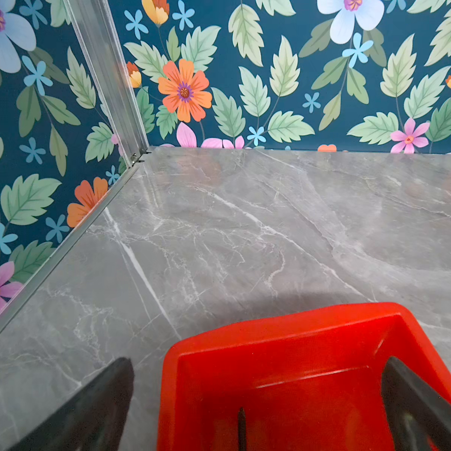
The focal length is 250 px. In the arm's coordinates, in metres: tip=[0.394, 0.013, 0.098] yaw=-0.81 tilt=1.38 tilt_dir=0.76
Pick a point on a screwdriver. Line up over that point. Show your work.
Screwdriver: at (241, 430)
Where the gripper would land: (265, 440)
Error right in the image ≈ -0.014 m
Error up in the image ≈ 0.005 m
Image right, in the arm's axes = (cos(yaw), sin(yaw)) = (cos(-0.81), sin(-0.81)) = (0.689, -0.724)
Image up, in the arm's axes = (-sin(yaw), cos(yaw)) = (0.724, 0.689)
Move = error right * image right + error up * image up = -0.014 * (0.689, -0.724) + 0.005 * (0.724, 0.689) = (-0.006, 0.014) m
Target = tip + move = (0.394, 0.013) + (-0.006, 0.014) = (0.388, 0.027) m
Length of the move = sqrt((-0.006)^2 + 0.014^2) = 0.015 m
Already lined up (within 0.02 m)? 0.015 < 0.02, so yes
